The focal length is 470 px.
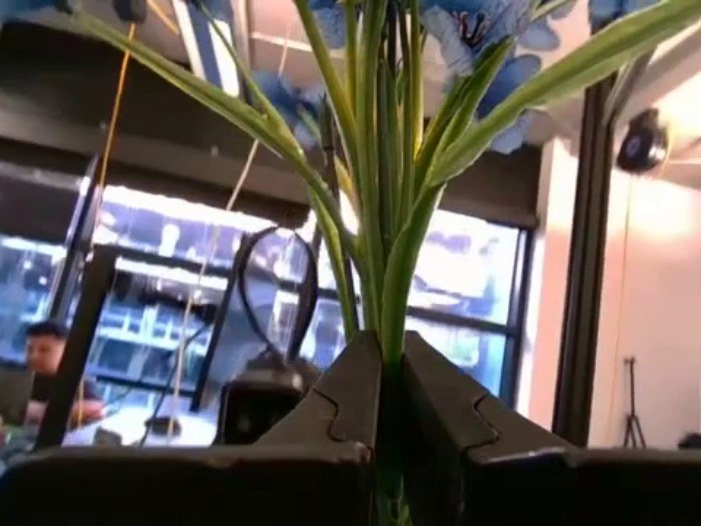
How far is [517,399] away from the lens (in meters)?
3.205

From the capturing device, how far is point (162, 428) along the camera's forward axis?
114.6 cm

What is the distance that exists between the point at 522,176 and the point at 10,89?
3.495 metres

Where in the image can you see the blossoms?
(473,22)

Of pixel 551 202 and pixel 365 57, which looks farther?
pixel 551 202

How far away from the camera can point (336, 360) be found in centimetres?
8.6

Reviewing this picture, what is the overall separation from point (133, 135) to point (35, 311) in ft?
4.164

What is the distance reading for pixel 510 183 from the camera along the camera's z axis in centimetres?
354.8

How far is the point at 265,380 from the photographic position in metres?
0.274

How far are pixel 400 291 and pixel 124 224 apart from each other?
3.286 meters

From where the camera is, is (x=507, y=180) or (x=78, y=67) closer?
(x=78, y=67)

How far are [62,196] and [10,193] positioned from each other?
12.40 inches

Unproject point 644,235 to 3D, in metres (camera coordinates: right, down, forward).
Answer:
(1.957, -0.179, 3.143)

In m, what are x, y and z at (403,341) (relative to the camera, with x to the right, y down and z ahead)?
(0.011, 0.016, 0.095)

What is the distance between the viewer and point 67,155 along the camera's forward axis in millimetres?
3036

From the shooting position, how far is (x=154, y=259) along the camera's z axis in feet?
9.903

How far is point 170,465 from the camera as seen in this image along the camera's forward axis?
3.4cm

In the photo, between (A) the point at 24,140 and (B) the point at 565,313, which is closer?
(B) the point at 565,313
